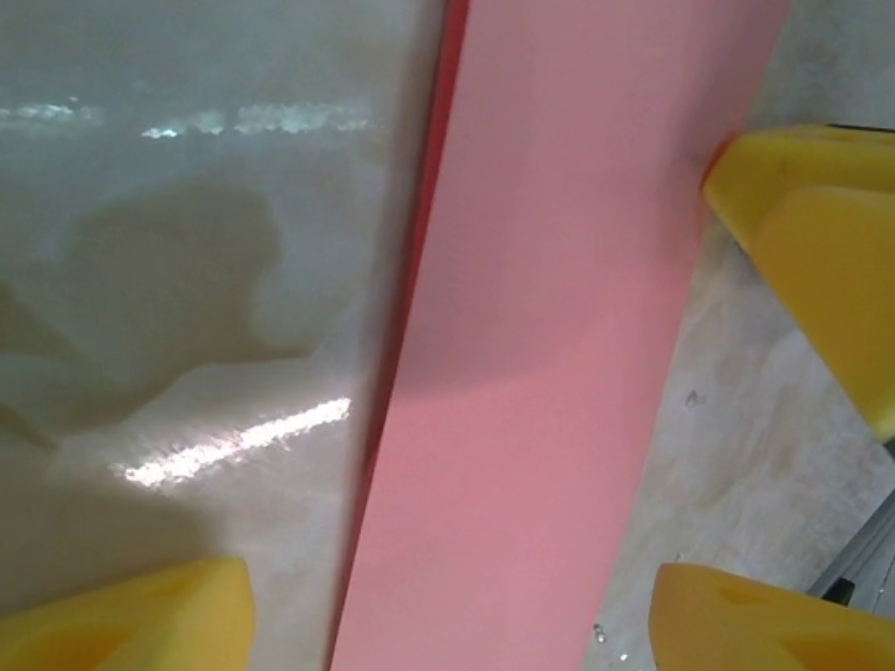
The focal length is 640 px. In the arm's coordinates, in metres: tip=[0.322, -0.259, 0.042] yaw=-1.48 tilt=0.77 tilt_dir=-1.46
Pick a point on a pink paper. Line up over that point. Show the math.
Pink paper: pixel (608, 75)
Where the gripper would land: (347, 508)
Gap right in the image ~ 0.061 m
Gap up in the image ~ 0.068 m
Image right, in the arm's axes = (cos(yaw), sin(yaw)) = (cos(-1.48), sin(-1.48)) = (0.091, -0.996)
Image up, in the arm's axes = (-sin(yaw), cos(yaw)) = (0.996, 0.091)
Move = gap right * image right + gap up * image up = 0.061 * (0.091, -0.996) + 0.068 * (0.996, 0.091) = (0.073, -0.055) m
Goal = tip + move = (0.322, -0.259) + (0.073, -0.055) = (0.395, -0.314) m
Distance to move = sqrt(0.073**2 + (-0.055)**2) = 0.091 m
Lined up before the move (within 0.02 m)? 0.091 >= 0.02, so no
